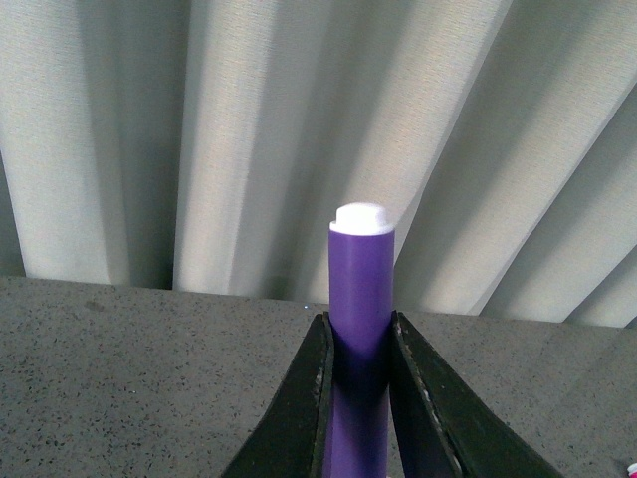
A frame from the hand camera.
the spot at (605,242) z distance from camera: 41 cm
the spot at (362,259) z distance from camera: 8 cm
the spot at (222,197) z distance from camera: 30 cm
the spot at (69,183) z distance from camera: 28 cm
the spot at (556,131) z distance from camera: 32 cm
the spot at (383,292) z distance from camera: 9 cm
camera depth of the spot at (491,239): 38 cm
